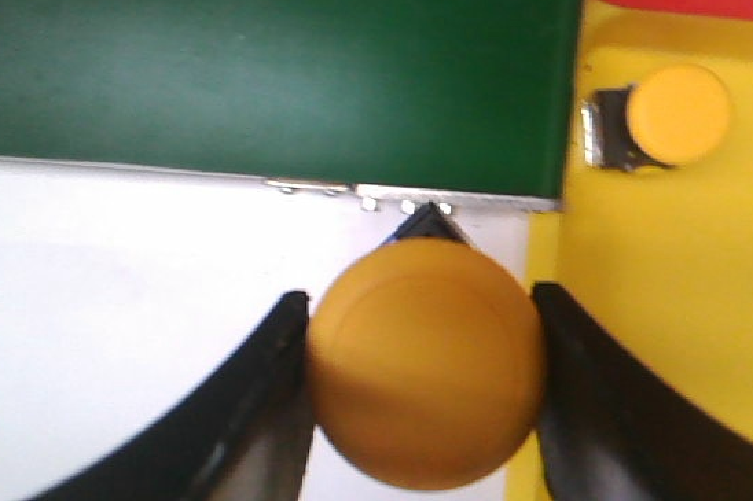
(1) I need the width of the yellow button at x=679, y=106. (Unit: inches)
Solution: 1.5
